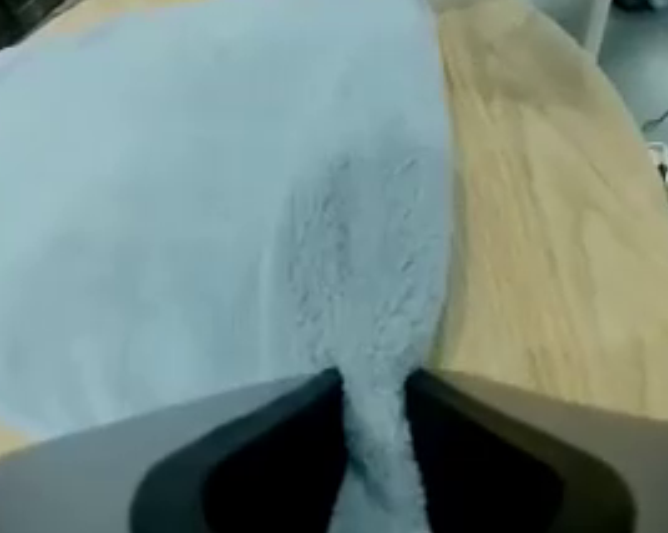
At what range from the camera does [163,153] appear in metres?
0.163

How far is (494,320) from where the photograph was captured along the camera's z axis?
0.128m

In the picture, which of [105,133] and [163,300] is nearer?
[163,300]

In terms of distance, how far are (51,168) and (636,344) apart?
28.5 centimetres

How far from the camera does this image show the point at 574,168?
142 mm

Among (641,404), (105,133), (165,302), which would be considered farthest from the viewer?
(105,133)

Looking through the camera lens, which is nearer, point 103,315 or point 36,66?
point 103,315

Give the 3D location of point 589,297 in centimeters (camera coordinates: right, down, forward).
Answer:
(9.3, 1.5, 12.3)

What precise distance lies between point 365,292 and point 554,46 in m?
0.182

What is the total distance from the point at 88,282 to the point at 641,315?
8.78 inches

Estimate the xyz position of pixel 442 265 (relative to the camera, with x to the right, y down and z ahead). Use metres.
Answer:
(0.038, 0.000, 0.129)

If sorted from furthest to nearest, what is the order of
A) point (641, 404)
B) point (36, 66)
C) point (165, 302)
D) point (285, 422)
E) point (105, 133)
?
1. point (36, 66)
2. point (105, 133)
3. point (165, 302)
4. point (641, 404)
5. point (285, 422)

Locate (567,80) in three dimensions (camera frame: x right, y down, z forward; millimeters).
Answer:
(123, -94, 159)

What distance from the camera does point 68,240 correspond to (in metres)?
0.164

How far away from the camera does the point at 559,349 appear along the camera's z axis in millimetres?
120

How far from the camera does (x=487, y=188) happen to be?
0.482 feet

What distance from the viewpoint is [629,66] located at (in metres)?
0.954

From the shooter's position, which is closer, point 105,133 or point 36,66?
point 105,133

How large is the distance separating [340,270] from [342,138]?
54 mm

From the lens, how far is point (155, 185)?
15.8cm

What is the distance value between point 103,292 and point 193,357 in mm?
51

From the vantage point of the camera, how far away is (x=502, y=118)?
0.158m

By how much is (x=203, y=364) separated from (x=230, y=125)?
0.103 m
